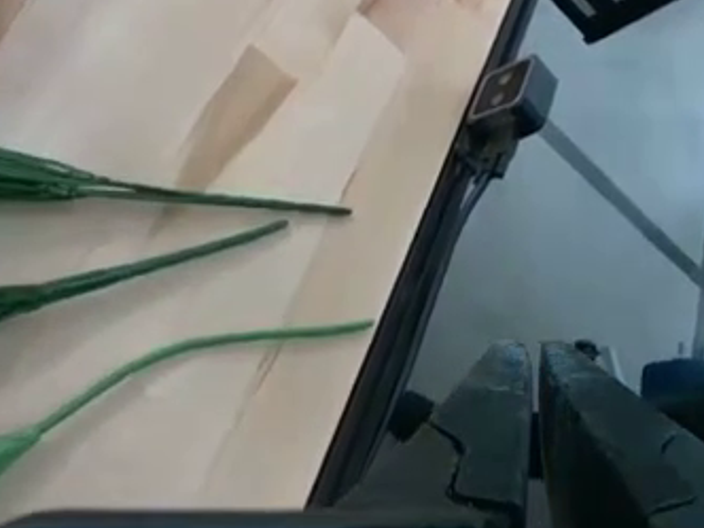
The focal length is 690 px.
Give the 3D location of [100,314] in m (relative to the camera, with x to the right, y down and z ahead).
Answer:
(-0.102, 0.021, 0.308)

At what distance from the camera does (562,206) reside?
5.898 feet

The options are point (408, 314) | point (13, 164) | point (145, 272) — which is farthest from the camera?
point (408, 314)

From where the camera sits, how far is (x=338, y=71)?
1.313ft

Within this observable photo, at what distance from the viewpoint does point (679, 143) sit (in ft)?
7.369

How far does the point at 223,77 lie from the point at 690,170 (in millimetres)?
2272

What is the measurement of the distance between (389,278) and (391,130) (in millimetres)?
91

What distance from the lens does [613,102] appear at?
2056 mm

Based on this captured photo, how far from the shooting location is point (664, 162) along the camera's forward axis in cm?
216.0

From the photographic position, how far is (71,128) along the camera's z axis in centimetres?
31.7

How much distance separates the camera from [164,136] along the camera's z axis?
13.31 inches

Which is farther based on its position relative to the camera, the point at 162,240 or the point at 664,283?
the point at 664,283

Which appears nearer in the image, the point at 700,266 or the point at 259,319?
the point at 259,319

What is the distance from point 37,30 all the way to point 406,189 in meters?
0.197

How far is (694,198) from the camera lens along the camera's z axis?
7.305ft

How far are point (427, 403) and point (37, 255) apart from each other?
3.883ft

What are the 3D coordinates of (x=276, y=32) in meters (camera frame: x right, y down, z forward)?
(-0.039, -0.125, 0.383)

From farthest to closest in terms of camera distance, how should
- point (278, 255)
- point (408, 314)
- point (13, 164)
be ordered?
1. point (408, 314)
2. point (278, 255)
3. point (13, 164)

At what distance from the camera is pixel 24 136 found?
1.006ft

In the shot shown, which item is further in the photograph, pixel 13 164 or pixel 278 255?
pixel 278 255

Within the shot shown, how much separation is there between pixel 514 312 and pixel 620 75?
3.315 ft

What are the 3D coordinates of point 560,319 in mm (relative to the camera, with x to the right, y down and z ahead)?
(533, 141, 1698)

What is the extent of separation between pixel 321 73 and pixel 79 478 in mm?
234
